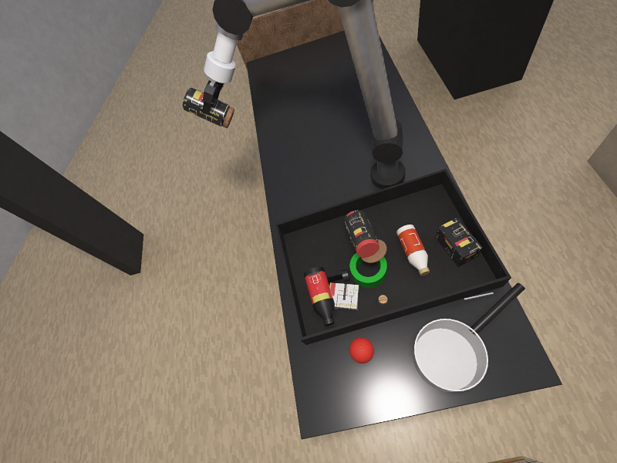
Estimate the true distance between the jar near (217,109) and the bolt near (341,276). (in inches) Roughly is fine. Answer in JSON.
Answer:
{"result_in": 25}
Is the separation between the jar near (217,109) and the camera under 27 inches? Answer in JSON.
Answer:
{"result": false}
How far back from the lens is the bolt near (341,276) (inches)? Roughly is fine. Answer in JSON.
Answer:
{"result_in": 41}
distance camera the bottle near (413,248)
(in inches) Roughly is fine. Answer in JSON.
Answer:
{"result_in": 39}
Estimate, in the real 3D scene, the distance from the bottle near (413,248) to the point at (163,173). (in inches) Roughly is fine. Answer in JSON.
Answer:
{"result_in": 79}
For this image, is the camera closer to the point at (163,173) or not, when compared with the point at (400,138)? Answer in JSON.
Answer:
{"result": false}
